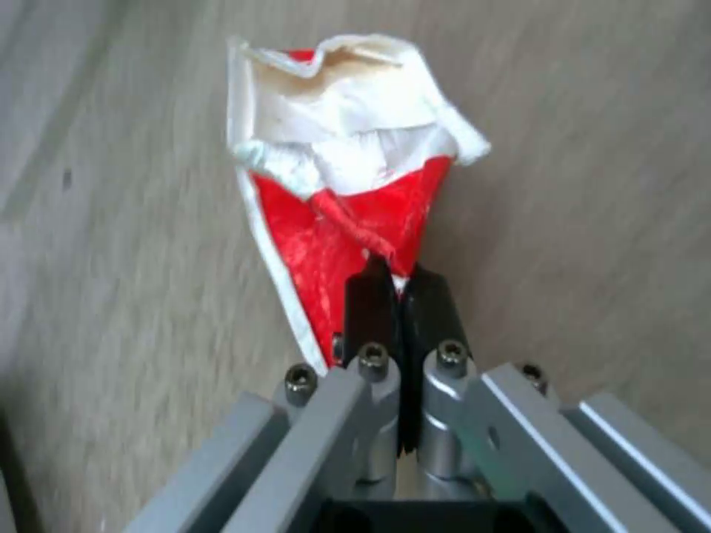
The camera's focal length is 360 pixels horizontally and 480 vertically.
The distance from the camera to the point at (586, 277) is 14.8 cm.
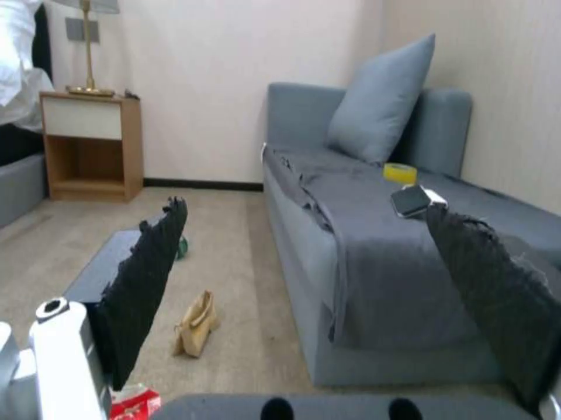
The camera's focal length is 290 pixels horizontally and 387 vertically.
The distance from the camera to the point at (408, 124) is 136.4 cm.
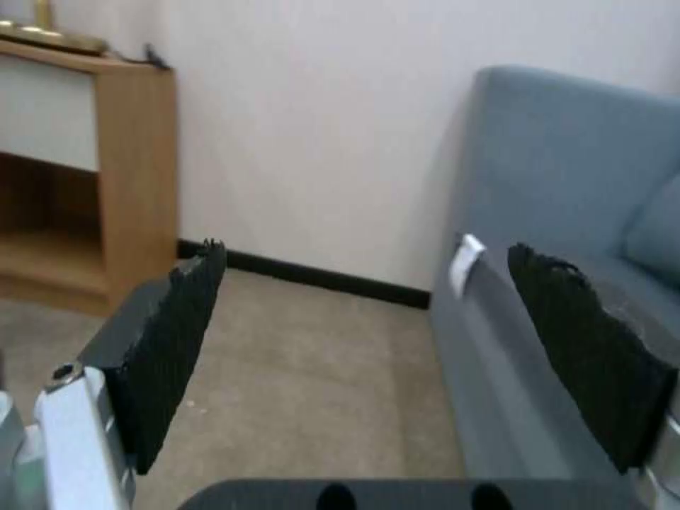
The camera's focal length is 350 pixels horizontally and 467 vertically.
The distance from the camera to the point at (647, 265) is 76.1 cm.
